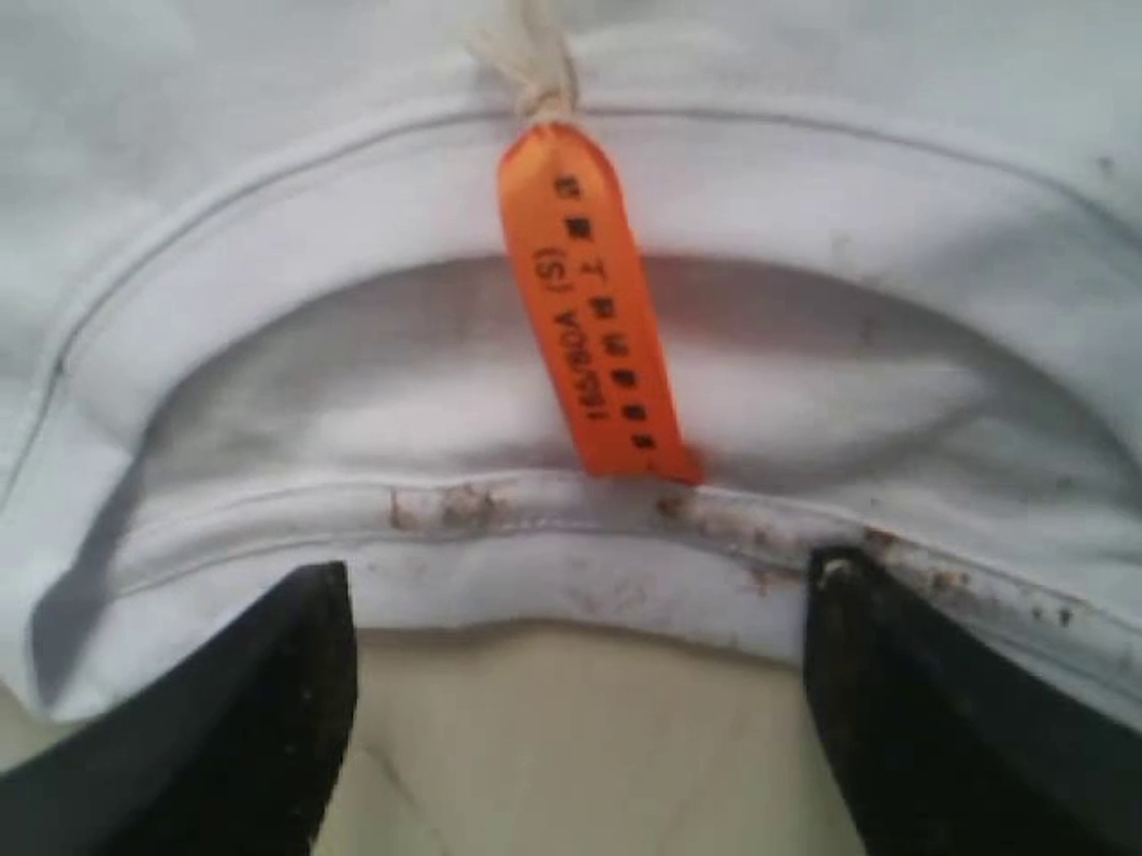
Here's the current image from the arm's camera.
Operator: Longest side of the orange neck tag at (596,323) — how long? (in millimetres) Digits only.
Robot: 47
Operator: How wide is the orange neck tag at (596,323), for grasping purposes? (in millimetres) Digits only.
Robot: 15
